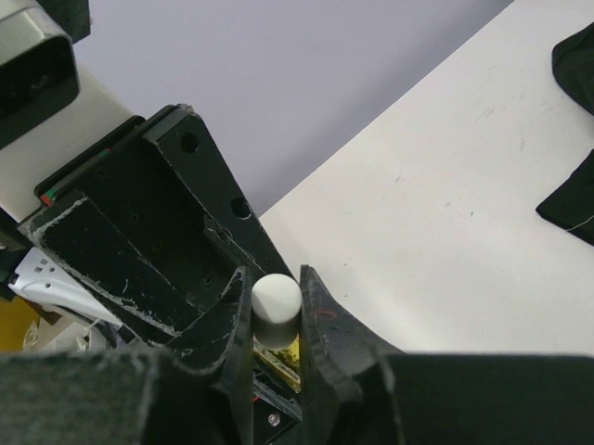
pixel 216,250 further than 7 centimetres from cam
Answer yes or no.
Yes
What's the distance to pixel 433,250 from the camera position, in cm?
49.1 centimetres
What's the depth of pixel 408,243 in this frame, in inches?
20.4 inches
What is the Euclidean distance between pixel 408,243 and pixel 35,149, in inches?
17.8 inches
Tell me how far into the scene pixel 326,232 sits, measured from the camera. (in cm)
61.2 centimetres
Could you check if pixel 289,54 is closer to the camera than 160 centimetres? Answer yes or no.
Yes
